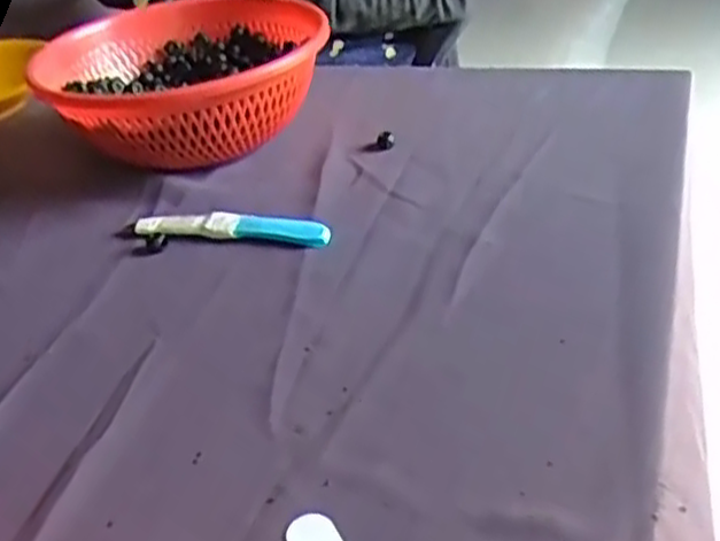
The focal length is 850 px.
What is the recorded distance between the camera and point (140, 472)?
0.449 meters

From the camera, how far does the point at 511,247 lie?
58.6 cm

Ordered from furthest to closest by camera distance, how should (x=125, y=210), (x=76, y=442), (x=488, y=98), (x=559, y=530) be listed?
(x=488, y=98) > (x=125, y=210) > (x=76, y=442) > (x=559, y=530)

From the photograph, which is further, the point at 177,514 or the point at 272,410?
the point at 272,410

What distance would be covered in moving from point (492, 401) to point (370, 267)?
0.166 m

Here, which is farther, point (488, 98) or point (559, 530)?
point (488, 98)

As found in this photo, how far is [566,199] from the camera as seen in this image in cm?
61.6

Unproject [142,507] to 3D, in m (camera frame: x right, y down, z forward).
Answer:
(-0.109, 0.119, 0.430)

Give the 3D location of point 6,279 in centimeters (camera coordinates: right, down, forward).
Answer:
(-26.3, 0.7, 63.8)

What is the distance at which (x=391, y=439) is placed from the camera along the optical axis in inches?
17.58

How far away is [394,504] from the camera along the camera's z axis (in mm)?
413

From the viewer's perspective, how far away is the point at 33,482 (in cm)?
45.1

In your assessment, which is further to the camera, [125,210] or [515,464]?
[125,210]

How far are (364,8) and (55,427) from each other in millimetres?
647

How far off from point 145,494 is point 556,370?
233mm

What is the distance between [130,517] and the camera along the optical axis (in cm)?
42.4

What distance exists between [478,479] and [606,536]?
6.6 cm

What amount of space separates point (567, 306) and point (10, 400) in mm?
346

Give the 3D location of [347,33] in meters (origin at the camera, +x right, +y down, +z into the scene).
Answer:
(-0.015, -0.278, 1.008)

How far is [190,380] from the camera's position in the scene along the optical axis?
50.1 centimetres

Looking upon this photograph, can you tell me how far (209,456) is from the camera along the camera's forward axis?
454mm

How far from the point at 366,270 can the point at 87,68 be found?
1.289ft

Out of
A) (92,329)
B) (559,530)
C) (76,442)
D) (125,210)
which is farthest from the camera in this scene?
(125,210)
